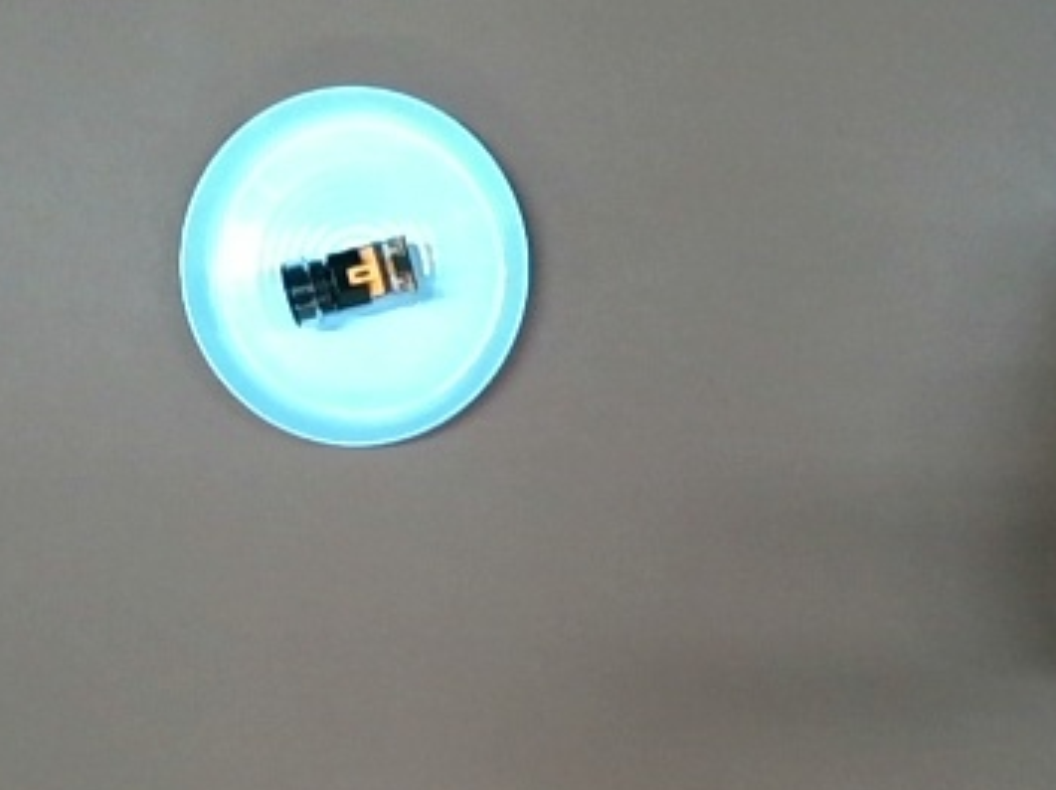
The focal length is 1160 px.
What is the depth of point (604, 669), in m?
0.66
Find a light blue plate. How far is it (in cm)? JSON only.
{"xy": [335, 171], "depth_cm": 61.0}
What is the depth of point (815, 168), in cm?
60.5
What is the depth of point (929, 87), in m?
0.59
